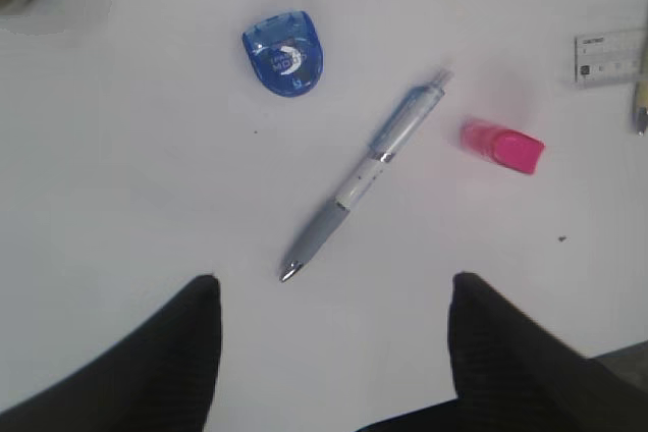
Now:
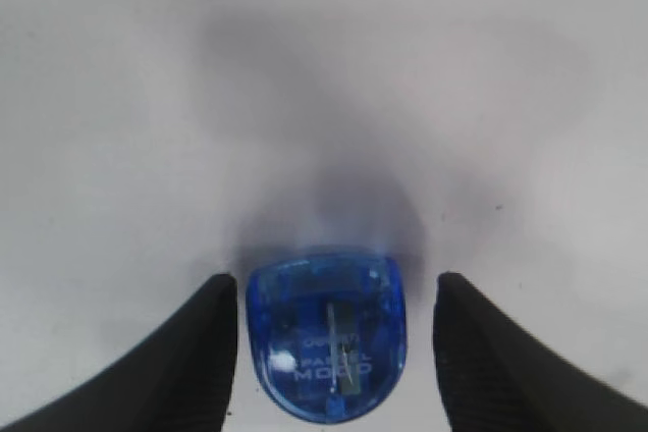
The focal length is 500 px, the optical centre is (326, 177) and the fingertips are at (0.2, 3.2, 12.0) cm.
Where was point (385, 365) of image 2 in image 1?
[313, 57]
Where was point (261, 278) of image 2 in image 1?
[247, 33]
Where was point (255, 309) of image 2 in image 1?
[248, 46]
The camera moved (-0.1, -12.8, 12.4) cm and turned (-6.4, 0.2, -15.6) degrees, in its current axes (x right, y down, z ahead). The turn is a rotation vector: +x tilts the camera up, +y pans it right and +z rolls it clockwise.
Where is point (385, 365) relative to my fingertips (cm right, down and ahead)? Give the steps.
In image 1: (313, 57)
Lens distortion: small
Without the rotation = (313, 57) rotated by (6.4, -0.2, 15.6) degrees = (352, -3)
Shift in y = -3 − 365 = -368 px
Pixels from centre = -3 − 177 = -180 px
Depth = (focal length × move down − pixels from centre × move ahead) / shift = (500 × (-12.8) − (-180) × 12.4) / (-368) = (-6400 − (-2232)) / (-368) = -4168 / (-368) = 11.3 cm
Right of the camera = (x − centre x) × depth / focal length = (385 − 326) × 11.3 / 500 = 1.3 cm
Down from the camera = (y − centre y) × depth / focal length = (365 − 177) × 11.3 / 500 = 4.2 cm
Offset = (right, down, depth) − fingertips = (1.3, 4.2, 11.3) − (0.2, 3.2, 12.0) = (1.1, 1.0, -0.7) cm
Is that point where the fingertips would close? yes
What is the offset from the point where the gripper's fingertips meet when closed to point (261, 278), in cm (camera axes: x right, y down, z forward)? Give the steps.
In image 1: (247, 33)
Lens distortion: small
Without the rotation = (247, 33) rotated by (6.4, -0.2, 15.6) degrees = (293, -46)
Shift in y = -46 − 278 = -324 px
Pixels from centre = -46 − 177 = -223 px
Depth = (focal length × move down − pixels from centre × move ahead) / shift = (500 × (-12.8) − (-223) × 12.4) / (-324) = (-6400 − (-2765.2)) / (-324) = -3634.8 / (-324) = 11.2 cm
Right of the camera = (x − centre x) × depth / focal length = (261 − 326) × 11.2 / 500 = -1.5 cm
Down from the camera = (y − centre y) × depth / focal length = (278 − 177) × 11.2 / 500 = 2.3 cm
Offset = (right, down, depth) − fingertips = (-1.5, 2.3, 11.2) − (0.2, 3.2, 12.0) = (-1.7, -0.9, -0.8) cm
Is that point where the fingertips would close? maybe
